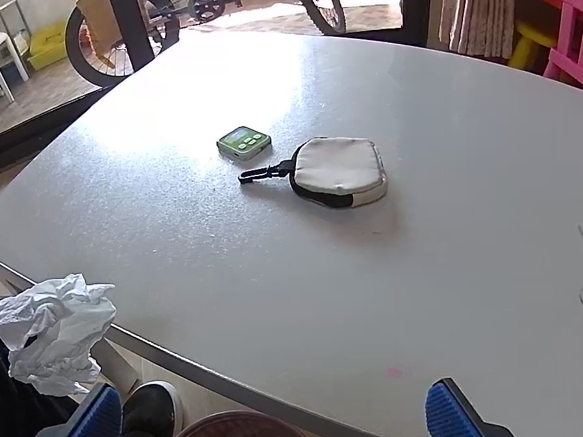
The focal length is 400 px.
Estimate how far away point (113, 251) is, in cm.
32.1
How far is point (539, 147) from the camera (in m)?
0.33
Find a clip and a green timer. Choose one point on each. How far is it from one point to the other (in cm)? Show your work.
Clip: at (273, 171), depth ~ 33.4 cm
Green timer: at (241, 142), depth ~ 37.3 cm
Difference in the image plane ~ 5.1 cm
Depth difference = 37.3 - 33.4 = 3.9 cm
Distance = sqrt(difference in the image plane**2 + depth difference**2) = sqrt(5.1**2 + 3.9**2) = 6.4 cm
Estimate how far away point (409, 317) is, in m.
0.25
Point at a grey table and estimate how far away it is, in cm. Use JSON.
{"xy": [337, 274], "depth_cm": 27.4}
